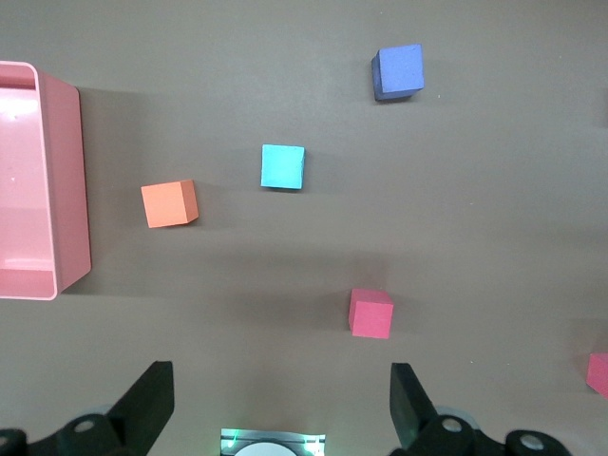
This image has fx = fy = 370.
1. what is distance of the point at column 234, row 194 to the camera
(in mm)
Approx. 598 mm.
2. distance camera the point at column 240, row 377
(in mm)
Approx. 662 mm.
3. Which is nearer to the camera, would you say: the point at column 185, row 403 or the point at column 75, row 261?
The point at column 75, row 261.
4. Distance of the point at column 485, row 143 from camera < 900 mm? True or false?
True.
